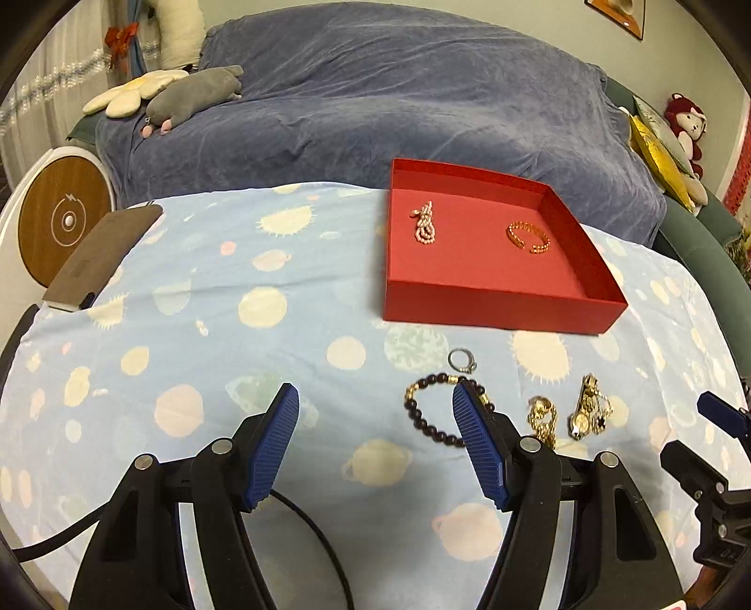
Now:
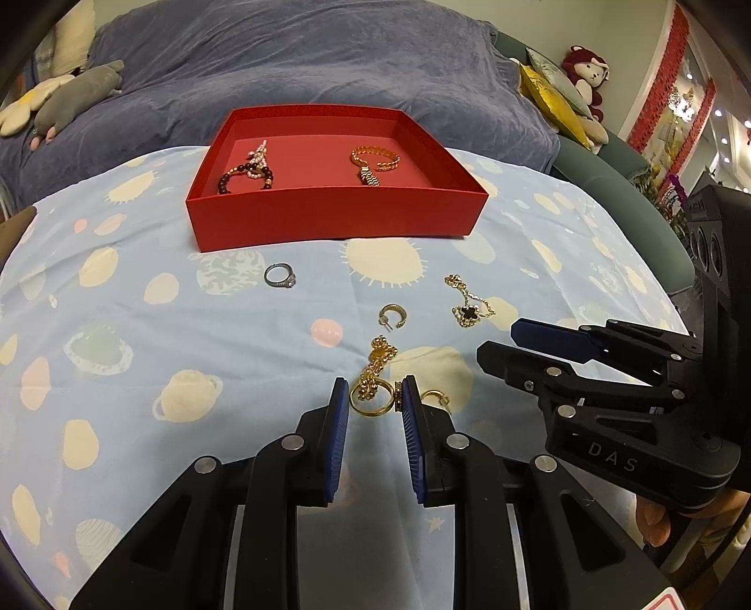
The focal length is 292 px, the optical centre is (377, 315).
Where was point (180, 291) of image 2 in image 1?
[366, 359]
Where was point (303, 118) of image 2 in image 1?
[460, 180]
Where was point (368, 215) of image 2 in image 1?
[537, 315]
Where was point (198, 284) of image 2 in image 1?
[385, 355]
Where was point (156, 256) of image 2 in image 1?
[334, 314]
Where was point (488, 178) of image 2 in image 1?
[616, 263]
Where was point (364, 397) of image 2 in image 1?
hidden
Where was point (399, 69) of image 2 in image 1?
[522, 114]
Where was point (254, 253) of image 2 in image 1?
[439, 334]
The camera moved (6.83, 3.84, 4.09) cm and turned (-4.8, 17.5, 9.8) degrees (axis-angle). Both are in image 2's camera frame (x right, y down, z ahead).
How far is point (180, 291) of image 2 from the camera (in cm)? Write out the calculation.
In image 1: (366, 359)
Lens distortion: too large to triangulate
Estimated depth ~ 16.7 cm
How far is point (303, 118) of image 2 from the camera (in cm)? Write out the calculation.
In image 1: (460, 180)
Lens distortion: too large to triangulate
Estimated depth ~ 31.9 cm
